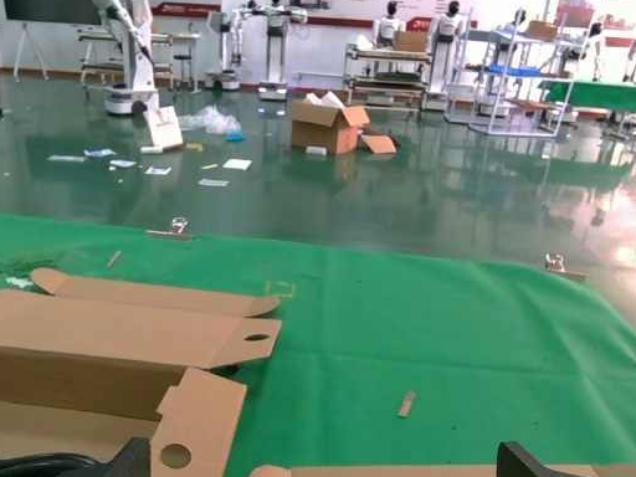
(1) Would you say the spot at pixel x=127, y=260 sits under 40 inches away from the camera? Return a boolean.
Solution: true
(2) Would you say the spot at pixel x=282, y=246 sits under 10 inches away from the camera? Return a boolean.
Solution: false
(3) Would you say the spot at pixel x=308, y=213 sits under 70 inches away from the camera? Return a boolean.
Solution: false
(4) Would you say the spot at pixel x=290, y=260 sits under 65 inches away from the camera? Return a boolean.
Solution: true
(5) Would you say the spot at pixel x=129, y=324 sits under 50 inches away from the camera? Return a boolean.
Solution: true
(6) Would you say the spot at pixel x=178, y=81 sits under 300 inches away from the camera? Return a boolean.
Solution: true
